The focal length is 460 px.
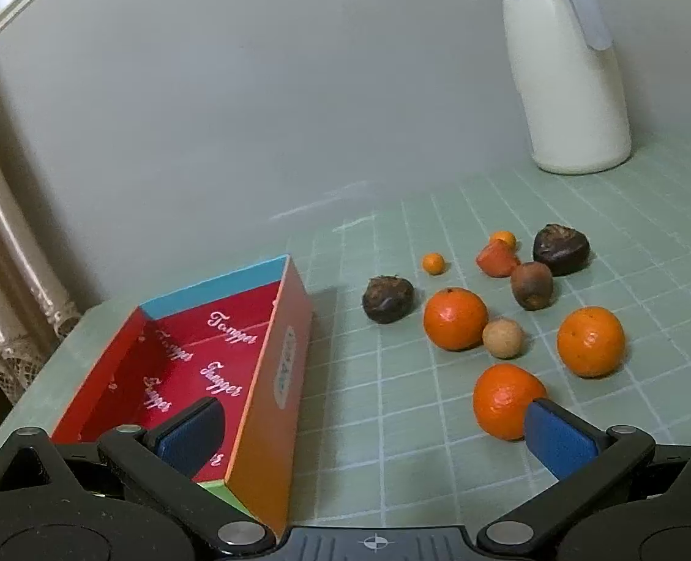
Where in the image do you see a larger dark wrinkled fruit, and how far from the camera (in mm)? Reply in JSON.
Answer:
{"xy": [562, 249], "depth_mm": 307}

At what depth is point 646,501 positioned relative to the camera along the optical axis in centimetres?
5.8

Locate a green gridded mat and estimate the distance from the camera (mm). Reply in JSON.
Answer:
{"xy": [683, 211], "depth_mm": 321}

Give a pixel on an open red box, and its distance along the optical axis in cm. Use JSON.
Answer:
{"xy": [205, 364], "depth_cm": 38.2}

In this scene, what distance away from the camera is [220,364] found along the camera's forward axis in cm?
37.5

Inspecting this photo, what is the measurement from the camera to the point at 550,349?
0.846 ft

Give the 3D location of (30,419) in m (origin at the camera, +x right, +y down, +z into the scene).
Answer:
(-0.364, 0.154, 0.416)

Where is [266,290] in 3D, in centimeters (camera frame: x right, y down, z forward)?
(-6.8, 0.8, 39.2)

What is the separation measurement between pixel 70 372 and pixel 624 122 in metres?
0.718

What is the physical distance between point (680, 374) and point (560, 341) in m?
0.074

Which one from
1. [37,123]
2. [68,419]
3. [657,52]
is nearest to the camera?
[68,419]

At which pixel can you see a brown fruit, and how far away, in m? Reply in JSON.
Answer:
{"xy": [531, 285], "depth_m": 0.285}

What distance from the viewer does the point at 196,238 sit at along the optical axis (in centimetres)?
67.1

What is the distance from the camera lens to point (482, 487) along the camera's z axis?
0.196 m

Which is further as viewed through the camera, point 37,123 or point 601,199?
point 37,123

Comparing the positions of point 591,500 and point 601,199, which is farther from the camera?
point 601,199

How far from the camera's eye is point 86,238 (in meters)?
0.686

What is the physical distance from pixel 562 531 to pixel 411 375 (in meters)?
0.231

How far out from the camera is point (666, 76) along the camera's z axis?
483 mm

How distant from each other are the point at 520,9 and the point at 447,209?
23.9 centimetres

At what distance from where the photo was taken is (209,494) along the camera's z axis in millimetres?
72

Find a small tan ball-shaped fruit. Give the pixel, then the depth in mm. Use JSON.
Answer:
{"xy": [504, 338], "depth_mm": 255}
